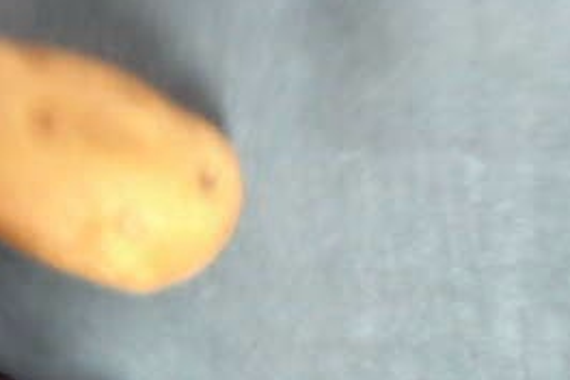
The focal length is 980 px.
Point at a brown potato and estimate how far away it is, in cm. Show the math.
Location: (46, 143)
Edge pixels: (30, 255), (122, 71)
Size in pixels = sqrt((122 - 30)^2 + (255 - 71)^2) = 206 px
Physical size ≈ 5.6 cm
Distance from the camera = focal length * physical size / size in pixels = 980 * 5.6 / 206 = 26.6 cm
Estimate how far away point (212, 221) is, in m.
0.28
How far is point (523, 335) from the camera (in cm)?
34.4
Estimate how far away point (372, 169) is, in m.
0.34
